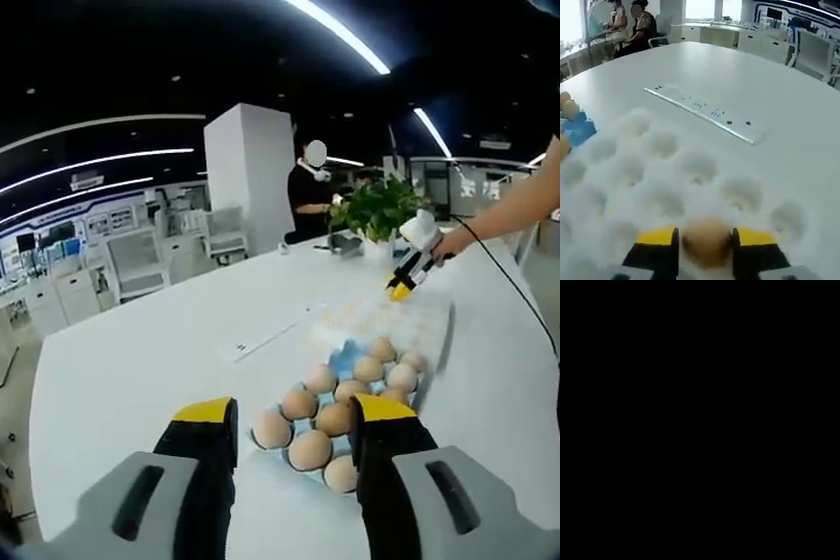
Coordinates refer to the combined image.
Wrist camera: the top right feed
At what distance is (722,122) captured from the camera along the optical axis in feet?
0.90

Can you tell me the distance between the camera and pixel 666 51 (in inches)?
27.26

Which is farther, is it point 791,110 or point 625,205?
point 791,110

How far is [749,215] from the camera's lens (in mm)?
127

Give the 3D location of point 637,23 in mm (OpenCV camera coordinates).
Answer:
(-780, -1441, 1588)

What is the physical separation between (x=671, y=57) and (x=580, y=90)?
1.174 feet

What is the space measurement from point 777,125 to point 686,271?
0.27m

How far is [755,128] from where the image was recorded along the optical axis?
0.27m

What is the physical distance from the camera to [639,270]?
5.2 cm

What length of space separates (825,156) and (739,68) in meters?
0.40

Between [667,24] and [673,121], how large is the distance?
2.08m

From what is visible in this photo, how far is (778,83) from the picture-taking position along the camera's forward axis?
443 mm

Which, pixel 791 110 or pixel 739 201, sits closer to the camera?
pixel 739 201

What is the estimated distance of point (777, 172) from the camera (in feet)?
0.65

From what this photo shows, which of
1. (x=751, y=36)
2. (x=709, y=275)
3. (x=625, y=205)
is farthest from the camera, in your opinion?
(x=751, y=36)

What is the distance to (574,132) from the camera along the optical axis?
20.5cm

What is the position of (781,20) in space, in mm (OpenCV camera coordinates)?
(2519, -3883, 3862)
